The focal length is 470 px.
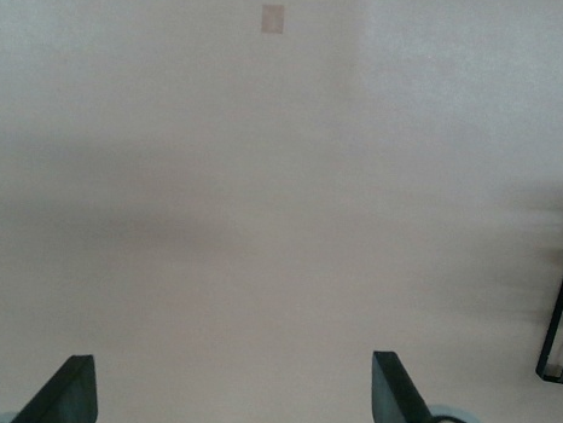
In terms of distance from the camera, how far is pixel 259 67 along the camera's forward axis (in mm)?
508

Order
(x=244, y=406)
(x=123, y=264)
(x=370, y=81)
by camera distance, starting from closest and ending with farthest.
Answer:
(x=370, y=81), (x=123, y=264), (x=244, y=406)

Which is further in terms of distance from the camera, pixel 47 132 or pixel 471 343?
pixel 471 343

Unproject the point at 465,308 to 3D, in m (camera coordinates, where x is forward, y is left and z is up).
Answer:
(0.580, -0.223, -0.117)

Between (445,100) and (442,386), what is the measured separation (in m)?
0.35

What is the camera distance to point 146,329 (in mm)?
583

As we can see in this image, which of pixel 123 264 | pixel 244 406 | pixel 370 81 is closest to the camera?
pixel 370 81

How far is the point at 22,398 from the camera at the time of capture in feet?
1.98

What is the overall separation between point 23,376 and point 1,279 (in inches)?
5.19

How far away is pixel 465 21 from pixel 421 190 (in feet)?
0.62

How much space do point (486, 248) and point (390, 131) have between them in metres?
0.18

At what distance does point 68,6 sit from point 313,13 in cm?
26.8

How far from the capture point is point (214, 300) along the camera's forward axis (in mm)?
574

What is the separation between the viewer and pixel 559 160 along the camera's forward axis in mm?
537

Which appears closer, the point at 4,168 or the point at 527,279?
the point at 4,168

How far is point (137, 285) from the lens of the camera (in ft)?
1.87

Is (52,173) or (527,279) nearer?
(52,173)

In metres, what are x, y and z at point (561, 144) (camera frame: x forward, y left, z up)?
(0.533, -0.316, 0.076)

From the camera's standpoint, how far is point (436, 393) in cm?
60.7

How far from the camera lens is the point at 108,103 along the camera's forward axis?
0.52 metres

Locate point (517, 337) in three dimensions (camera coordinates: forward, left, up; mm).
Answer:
(590, -290, -154)

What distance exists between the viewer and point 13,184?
1.762 feet

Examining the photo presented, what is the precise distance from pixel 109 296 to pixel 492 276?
0.46 metres
